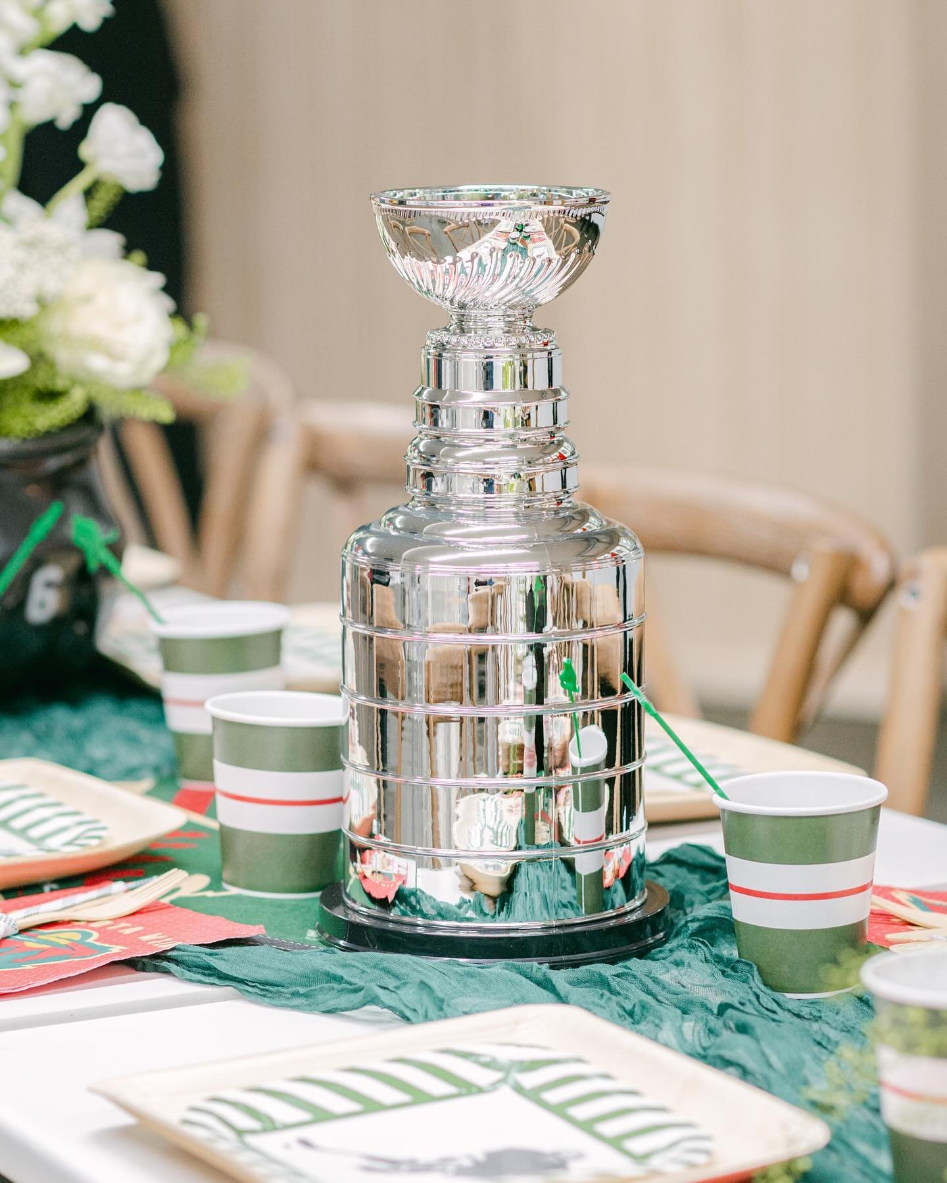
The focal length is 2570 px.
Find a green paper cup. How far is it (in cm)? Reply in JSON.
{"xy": [801, 874], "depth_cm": 121.5}
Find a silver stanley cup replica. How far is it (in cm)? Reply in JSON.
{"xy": [491, 623], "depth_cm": 126.0}
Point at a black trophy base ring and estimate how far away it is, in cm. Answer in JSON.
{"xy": [501, 941], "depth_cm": 125.8}
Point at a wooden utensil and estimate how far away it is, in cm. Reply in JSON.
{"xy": [110, 903], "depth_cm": 136.0}
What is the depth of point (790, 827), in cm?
121.1
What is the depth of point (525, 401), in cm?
129.6
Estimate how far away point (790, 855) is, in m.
1.215
